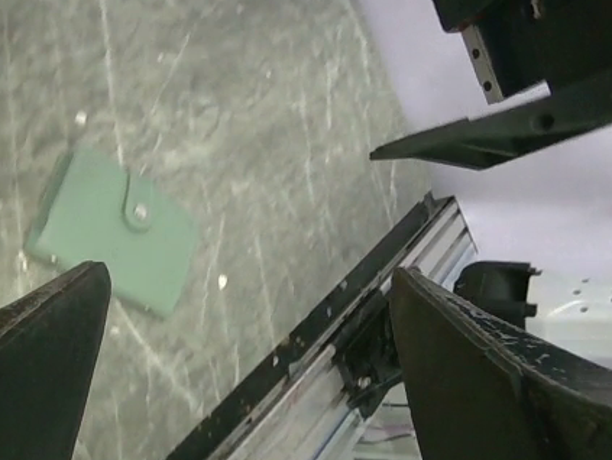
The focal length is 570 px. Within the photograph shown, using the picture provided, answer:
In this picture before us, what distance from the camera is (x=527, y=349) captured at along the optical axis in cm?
9.8

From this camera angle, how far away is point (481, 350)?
100 millimetres

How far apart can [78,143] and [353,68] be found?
1.322 ft

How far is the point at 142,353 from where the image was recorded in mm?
366

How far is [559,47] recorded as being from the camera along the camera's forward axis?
275mm

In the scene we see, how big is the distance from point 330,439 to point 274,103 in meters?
0.31

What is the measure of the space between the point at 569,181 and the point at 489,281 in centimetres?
28.5

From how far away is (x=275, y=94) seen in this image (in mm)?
542

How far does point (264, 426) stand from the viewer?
1.445ft

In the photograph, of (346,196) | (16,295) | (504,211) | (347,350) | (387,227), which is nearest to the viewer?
(16,295)

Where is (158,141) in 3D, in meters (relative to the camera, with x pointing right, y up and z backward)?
(-0.110, 0.066, -0.413)

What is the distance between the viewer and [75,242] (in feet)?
1.09

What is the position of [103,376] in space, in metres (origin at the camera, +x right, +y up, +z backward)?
(-0.124, -0.090, -0.340)

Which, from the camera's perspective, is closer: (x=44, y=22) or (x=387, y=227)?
(x=44, y=22)

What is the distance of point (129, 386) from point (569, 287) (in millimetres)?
372

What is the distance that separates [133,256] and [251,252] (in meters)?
0.12

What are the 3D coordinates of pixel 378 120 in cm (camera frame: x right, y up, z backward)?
(8.7, 13.4, -69.9)

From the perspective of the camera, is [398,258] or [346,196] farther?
[398,258]

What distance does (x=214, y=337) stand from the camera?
41.9cm

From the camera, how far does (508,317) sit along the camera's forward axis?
19.89 inches

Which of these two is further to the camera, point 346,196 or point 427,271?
point 427,271

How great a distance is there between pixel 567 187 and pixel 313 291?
0.41 m

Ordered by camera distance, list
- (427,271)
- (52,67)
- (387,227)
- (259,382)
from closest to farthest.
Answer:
(52,67), (259,382), (387,227), (427,271)
